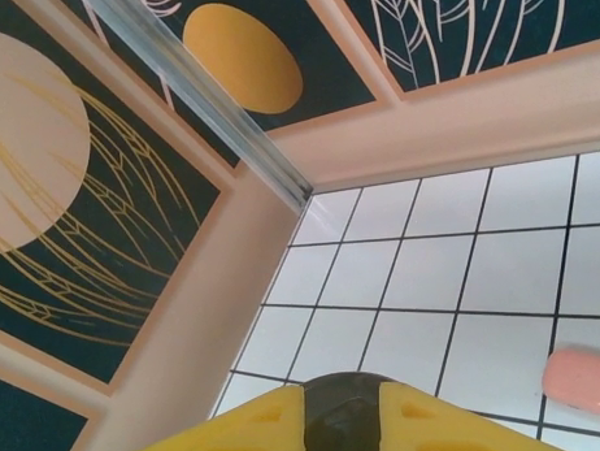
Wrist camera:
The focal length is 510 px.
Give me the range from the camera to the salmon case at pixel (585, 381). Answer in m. 0.387 m
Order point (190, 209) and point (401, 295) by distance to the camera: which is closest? point (401, 295)
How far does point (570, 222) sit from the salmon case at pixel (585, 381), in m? 0.176 m
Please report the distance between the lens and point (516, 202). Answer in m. 0.559 m
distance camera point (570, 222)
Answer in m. 0.501 m
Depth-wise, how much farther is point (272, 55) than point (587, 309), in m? 0.226 m
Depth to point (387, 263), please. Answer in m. 0.629 m
